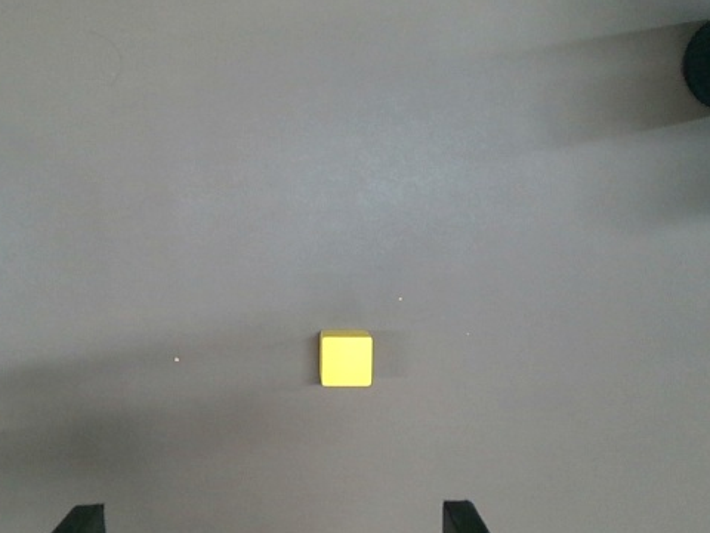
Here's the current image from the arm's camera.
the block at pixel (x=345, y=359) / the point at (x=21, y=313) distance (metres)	0.34
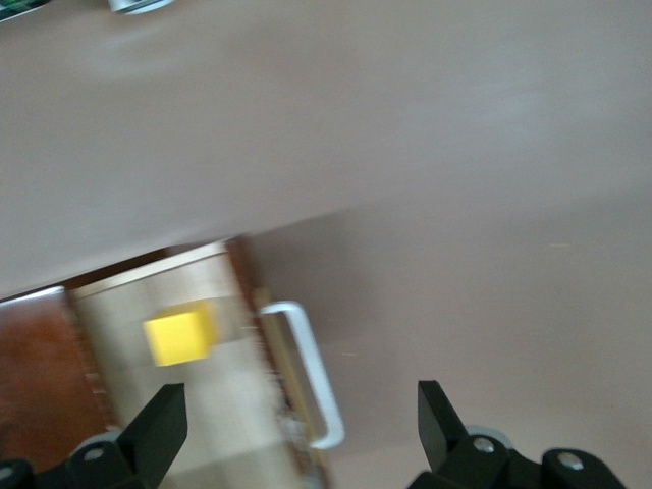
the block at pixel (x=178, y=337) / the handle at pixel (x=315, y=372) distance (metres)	0.15
